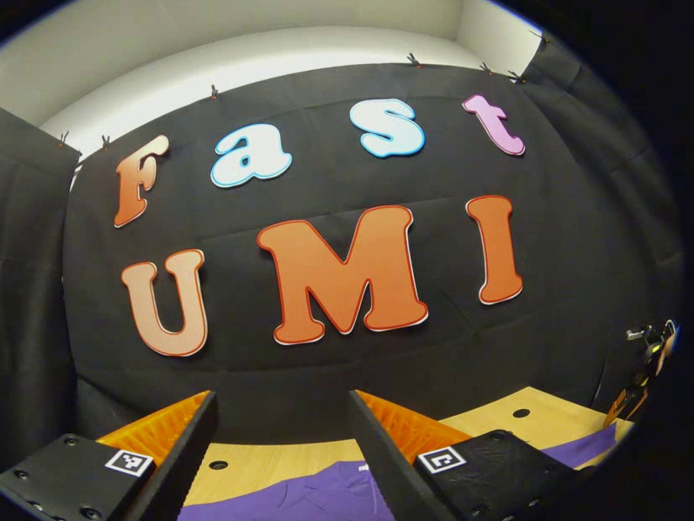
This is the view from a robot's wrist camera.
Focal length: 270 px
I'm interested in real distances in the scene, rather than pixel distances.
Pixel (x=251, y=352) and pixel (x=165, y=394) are 38 cm apart.
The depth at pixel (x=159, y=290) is 65 cm.
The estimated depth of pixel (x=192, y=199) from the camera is 70 cm.
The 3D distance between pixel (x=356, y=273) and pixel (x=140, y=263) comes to 66 cm.
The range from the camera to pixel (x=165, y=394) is 61 cm.
